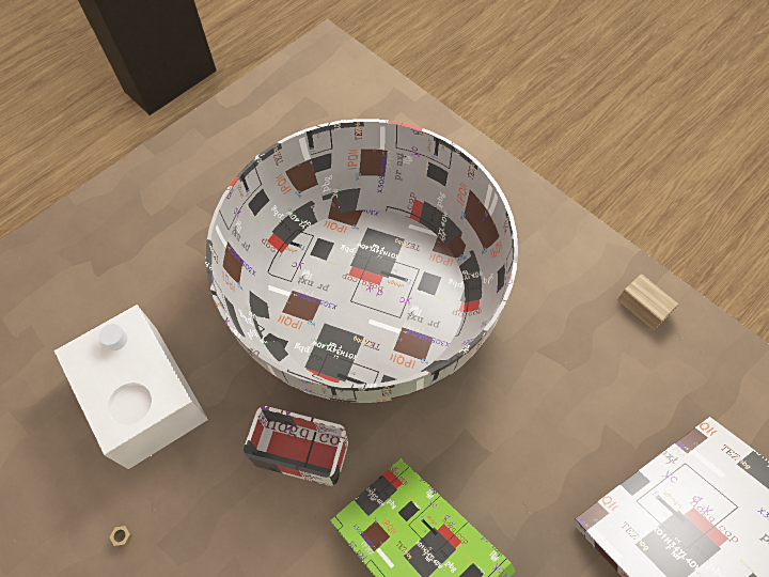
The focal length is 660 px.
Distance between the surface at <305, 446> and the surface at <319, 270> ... 0.152 metres
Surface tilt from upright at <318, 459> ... 90 degrees
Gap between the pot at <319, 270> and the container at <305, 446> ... 0.016 metres
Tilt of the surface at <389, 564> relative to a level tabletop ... 30 degrees
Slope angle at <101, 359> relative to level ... 0 degrees
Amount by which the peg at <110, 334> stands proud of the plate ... 0.011 metres
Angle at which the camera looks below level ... 63 degrees
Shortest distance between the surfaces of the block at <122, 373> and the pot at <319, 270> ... 0.052 metres
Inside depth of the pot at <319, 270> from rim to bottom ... 0.087 metres
